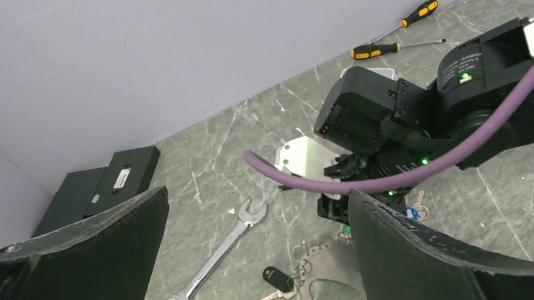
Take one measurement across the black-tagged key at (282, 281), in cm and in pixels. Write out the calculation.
True size ≈ 4.7 cm
Edges: (263, 270), (293, 288)
Size in the image = √((293 − 263)² + (288 − 270)²) = 35 px
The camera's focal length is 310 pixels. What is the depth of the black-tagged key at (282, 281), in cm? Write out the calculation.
Depth = focal length × true size / size in the image = 310 × 4.7 / 35 = 41.6 cm
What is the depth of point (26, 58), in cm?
51.7
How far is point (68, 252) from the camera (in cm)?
7.6
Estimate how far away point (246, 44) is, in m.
0.644
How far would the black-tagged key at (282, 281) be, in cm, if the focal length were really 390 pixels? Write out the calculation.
Depth = focal length × true size / size in the image = 390 × 4.7 / 35 = 52.4 cm
